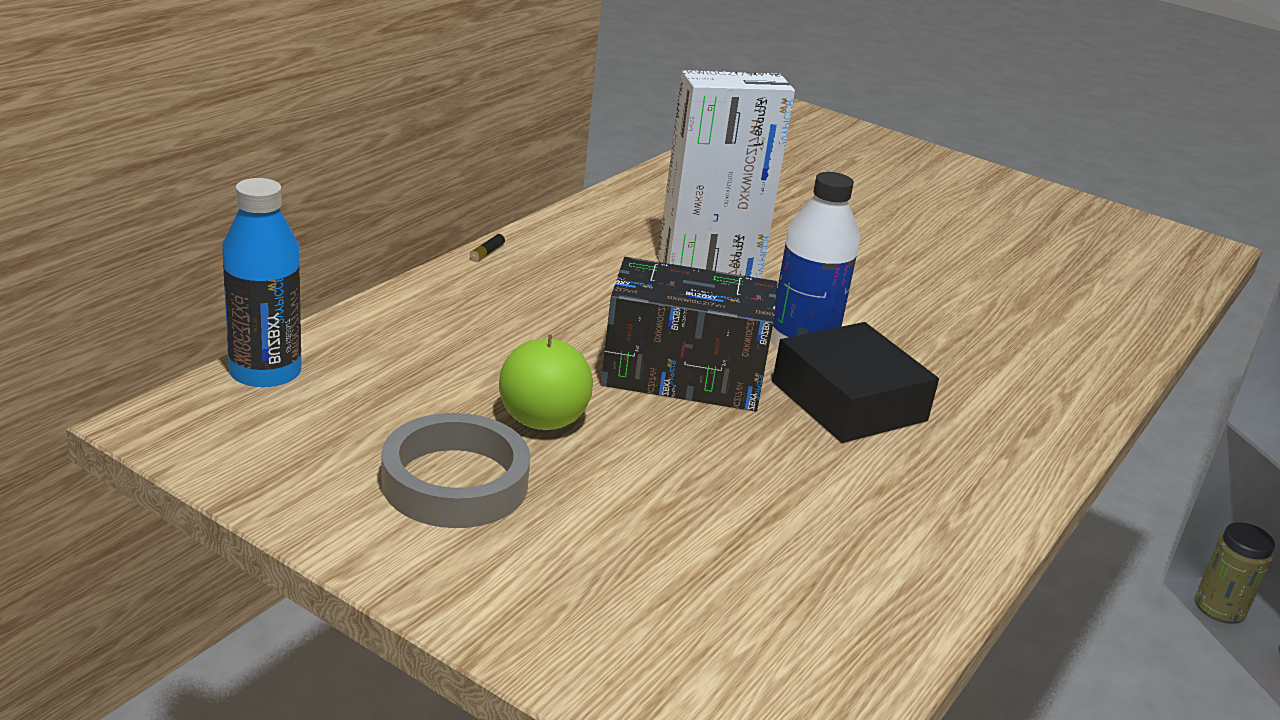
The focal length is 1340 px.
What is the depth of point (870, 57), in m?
3.935
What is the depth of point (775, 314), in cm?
111.1
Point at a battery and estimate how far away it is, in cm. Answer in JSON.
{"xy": [487, 247], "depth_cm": 119.7}
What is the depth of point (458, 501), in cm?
85.6
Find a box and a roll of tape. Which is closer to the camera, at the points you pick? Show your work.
Box: pixel (689, 333), depth ~ 100.1 cm
Roll of tape: pixel (451, 499), depth ~ 85.5 cm
Comparison: 85.5 < 100.1
Answer: roll of tape
